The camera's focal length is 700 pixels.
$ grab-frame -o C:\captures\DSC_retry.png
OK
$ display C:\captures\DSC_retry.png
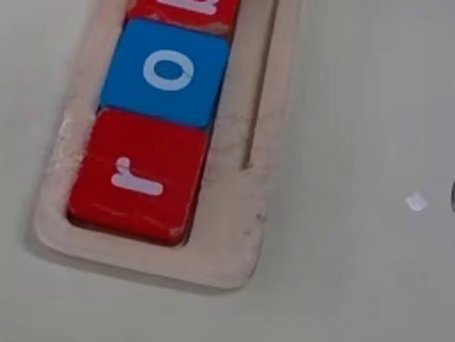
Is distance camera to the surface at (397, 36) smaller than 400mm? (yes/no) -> Yes
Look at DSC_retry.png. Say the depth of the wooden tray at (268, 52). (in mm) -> Looks like 209mm.
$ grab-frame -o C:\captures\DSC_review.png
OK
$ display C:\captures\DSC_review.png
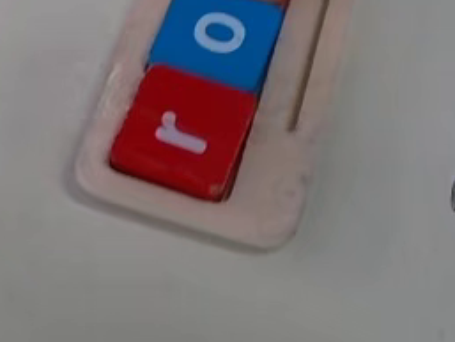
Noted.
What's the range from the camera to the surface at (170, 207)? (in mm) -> Roughly 181mm.
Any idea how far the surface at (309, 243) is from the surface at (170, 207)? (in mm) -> Around 37mm.
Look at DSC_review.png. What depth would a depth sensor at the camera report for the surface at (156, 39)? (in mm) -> Roughly 197mm from the viewpoint.
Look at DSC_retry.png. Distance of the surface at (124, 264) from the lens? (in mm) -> It's about 178mm away.
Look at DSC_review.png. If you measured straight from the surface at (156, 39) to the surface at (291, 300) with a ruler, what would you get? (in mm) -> roughly 81mm
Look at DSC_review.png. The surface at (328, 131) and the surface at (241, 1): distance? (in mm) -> approx 46mm
